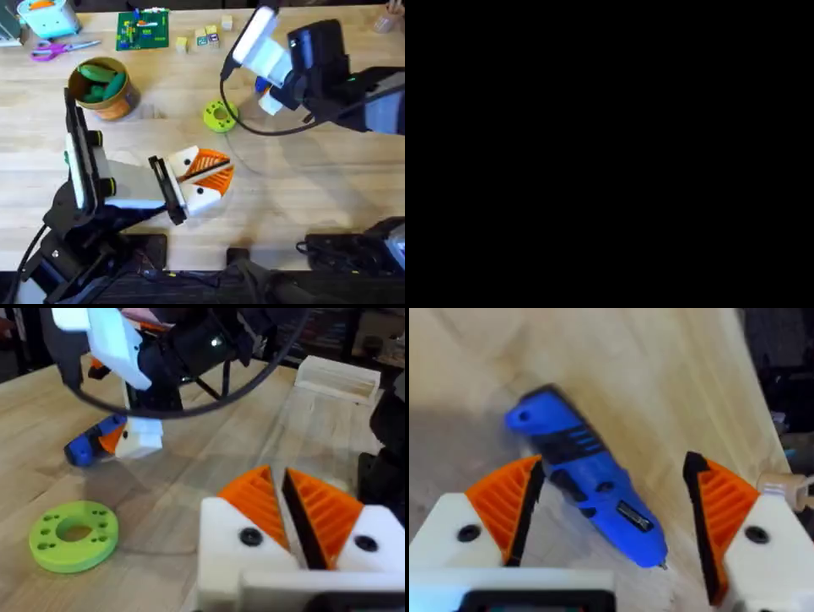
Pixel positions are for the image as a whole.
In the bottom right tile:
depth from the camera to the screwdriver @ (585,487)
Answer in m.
Depth: 0.227 m.
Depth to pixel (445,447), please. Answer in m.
Around 0.194 m.
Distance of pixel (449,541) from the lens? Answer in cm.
About 13.5 cm.
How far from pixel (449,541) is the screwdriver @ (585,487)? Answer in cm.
That's roughly 10.6 cm.
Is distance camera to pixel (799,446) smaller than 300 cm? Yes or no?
yes
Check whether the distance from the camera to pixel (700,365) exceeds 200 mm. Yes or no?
yes
